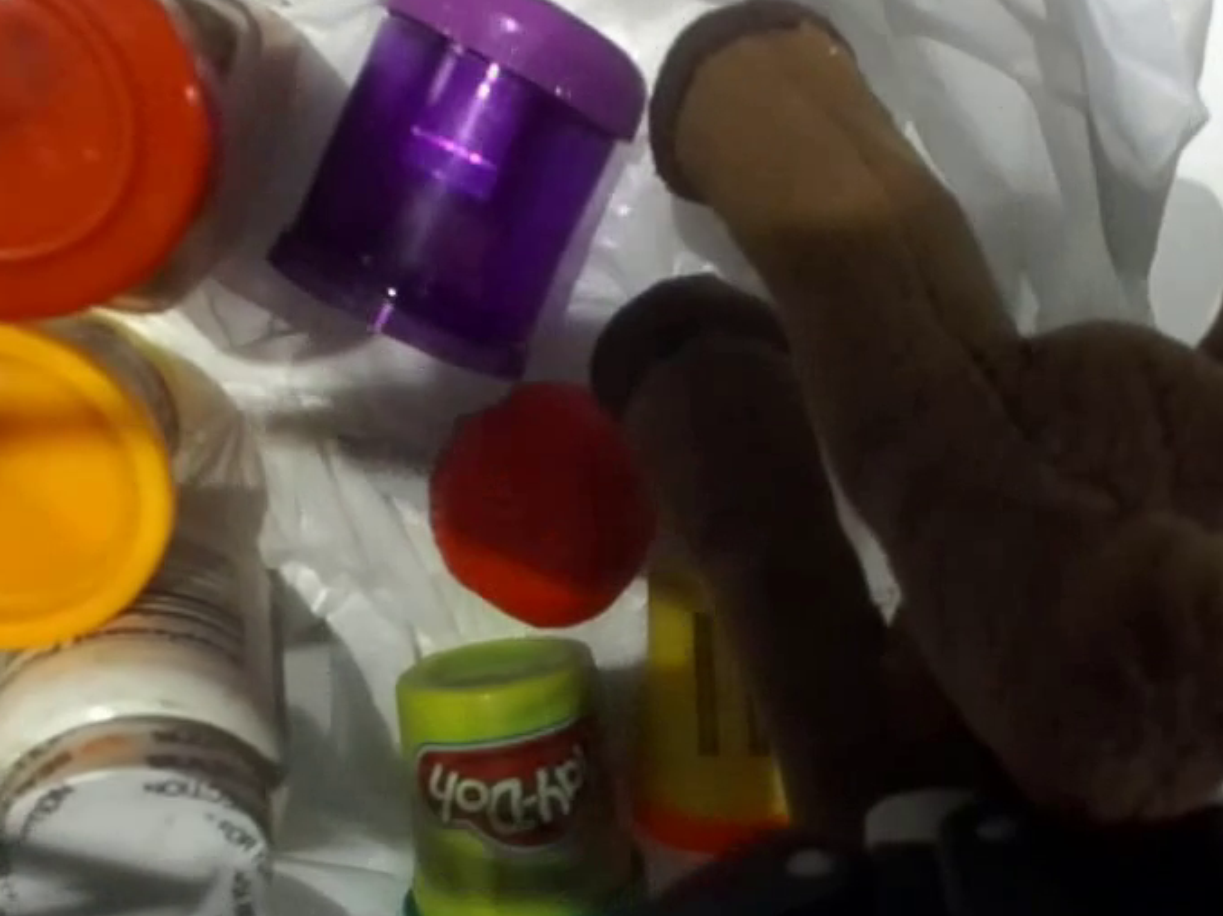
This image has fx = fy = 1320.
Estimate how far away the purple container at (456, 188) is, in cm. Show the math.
Physical span ≈ 4.6 cm
Edges: (342, 110), (597, 221)
Span in pixels = sqrt((597 - 342)^2 + (221 - 110)^2) = 278 px
Depth = focal length * physical span / span in pixels = 1320 * 4.6 / 278 = 21.8 cm
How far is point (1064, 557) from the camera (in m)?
0.124
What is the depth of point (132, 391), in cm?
20.6
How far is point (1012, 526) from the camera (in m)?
0.126
